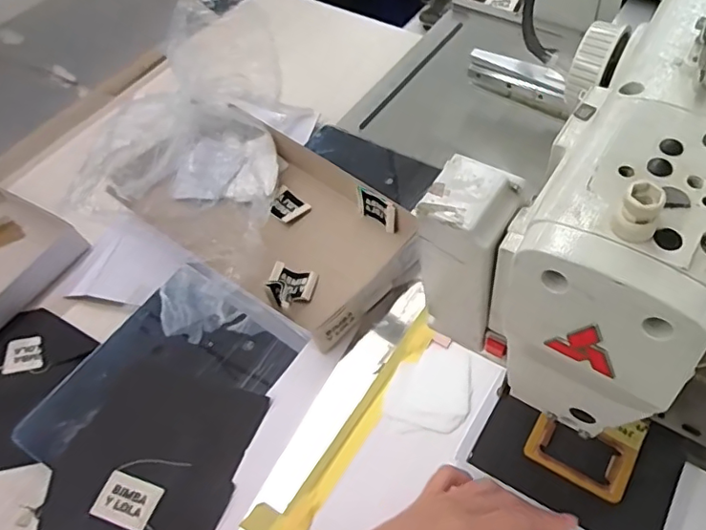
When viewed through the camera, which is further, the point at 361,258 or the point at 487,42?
the point at 487,42

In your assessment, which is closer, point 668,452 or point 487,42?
point 668,452

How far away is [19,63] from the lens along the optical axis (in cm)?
102.1

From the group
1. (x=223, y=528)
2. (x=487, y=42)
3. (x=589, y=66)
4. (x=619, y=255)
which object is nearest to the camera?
(x=619, y=255)

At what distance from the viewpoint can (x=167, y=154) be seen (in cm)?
60.5

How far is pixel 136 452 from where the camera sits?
0.487m

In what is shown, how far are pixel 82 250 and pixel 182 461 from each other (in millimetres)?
286

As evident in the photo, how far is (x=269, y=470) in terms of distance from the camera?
0.466 metres

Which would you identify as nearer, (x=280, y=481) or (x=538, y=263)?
(x=538, y=263)

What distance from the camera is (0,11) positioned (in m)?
1.024

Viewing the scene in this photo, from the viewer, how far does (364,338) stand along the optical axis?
0.519 meters

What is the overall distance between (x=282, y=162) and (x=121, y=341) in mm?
253

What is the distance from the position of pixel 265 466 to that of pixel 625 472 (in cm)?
29.1

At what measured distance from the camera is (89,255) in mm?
644

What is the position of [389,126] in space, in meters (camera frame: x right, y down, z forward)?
(0.048, -0.175, 0.707)

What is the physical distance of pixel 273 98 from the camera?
0.666m

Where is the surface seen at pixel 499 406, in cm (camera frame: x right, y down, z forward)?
(12.5, 12.1, 45.9)

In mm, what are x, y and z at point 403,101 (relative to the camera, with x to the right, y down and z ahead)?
(69, -213, 728)

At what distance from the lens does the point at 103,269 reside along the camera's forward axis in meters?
0.621

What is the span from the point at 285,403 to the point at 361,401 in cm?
6.7

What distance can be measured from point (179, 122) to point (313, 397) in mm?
317

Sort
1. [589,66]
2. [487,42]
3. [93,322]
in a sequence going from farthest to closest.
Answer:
[487,42], [93,322], [589,66]

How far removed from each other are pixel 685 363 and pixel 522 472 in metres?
0.224
